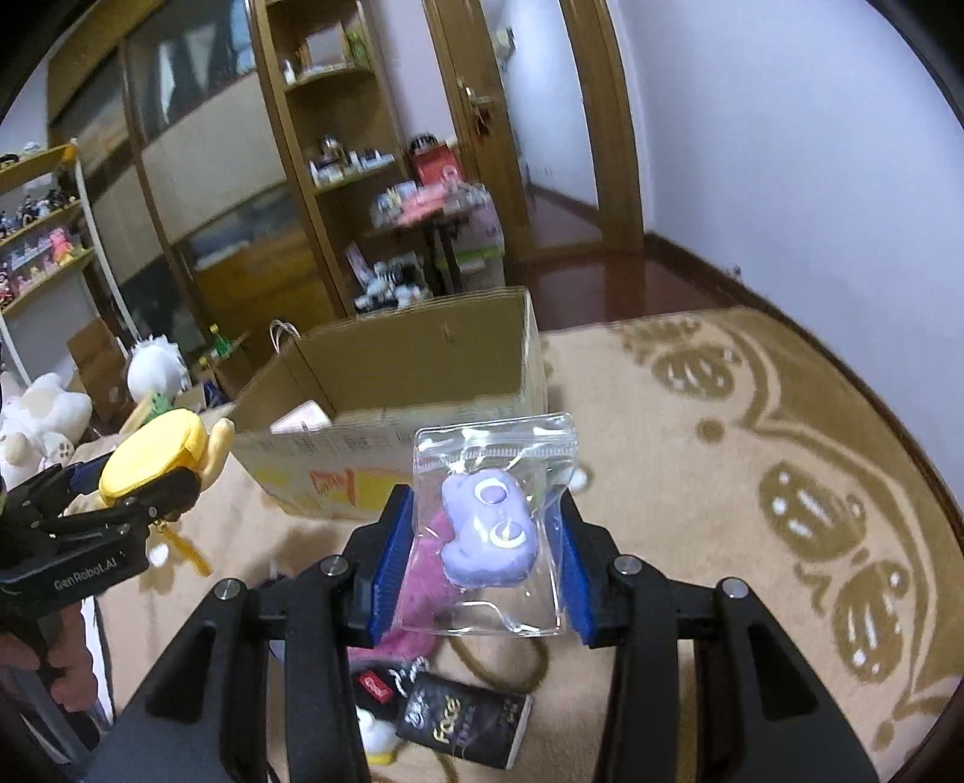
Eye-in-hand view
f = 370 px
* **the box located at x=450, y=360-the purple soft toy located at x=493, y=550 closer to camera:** the purple soft toy
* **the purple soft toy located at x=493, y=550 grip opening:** 24 millimetres
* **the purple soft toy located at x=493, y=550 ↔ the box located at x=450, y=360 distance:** 255 millimetres
